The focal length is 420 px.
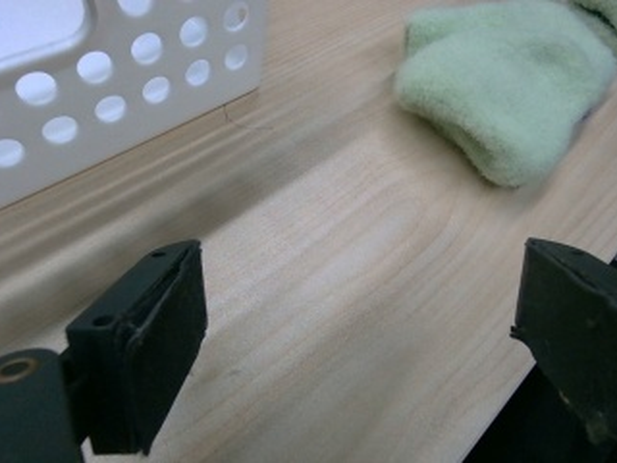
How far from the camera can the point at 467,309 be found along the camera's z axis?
0.132 metres

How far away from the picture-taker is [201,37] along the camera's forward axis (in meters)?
0.127

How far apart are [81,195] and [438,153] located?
128 millimetres

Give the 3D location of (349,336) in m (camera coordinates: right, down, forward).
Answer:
(0.012, 0.031, 0.123)

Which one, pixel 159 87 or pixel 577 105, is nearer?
pixel 159 87

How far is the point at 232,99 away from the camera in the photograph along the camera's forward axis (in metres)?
0.160

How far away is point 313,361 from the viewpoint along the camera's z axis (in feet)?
0.389

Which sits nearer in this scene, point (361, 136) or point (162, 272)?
point (162, 272)

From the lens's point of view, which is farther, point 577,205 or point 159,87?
point 577,205

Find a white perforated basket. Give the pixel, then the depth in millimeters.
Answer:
(66,87), 111 millimeters

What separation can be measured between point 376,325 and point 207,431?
55mm

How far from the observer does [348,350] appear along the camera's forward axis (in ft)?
0.398

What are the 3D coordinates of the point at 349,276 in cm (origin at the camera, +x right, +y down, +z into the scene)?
(1.3, 1.4, 13.3)

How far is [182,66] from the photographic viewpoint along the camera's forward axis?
0.430 feet

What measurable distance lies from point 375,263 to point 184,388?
6.7cm

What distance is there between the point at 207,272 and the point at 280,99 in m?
0.079

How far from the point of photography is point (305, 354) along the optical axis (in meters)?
0.119

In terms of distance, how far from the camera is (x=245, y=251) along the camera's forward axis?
13.3cm
